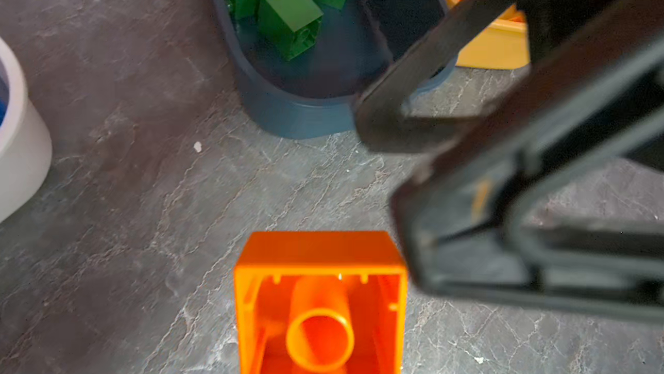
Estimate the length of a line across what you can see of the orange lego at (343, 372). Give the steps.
Physical size ~ 3.1 cm
Opposite edges: (241, 372), (399, 372)
Size in pixels = 399 - 241 = 158 px
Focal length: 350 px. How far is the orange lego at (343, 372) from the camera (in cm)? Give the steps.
Distance = focal length * physical size / size in pixels = 350 * 3.1 / 158 = 6.9 cm
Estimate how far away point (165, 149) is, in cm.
24.1
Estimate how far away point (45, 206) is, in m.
0.212
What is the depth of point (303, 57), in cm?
28.9
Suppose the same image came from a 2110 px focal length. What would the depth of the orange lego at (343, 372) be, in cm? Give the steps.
Distance = focal length * physical size / size in pixels = 2110 * 3.1 / 158 = 41.4 cm
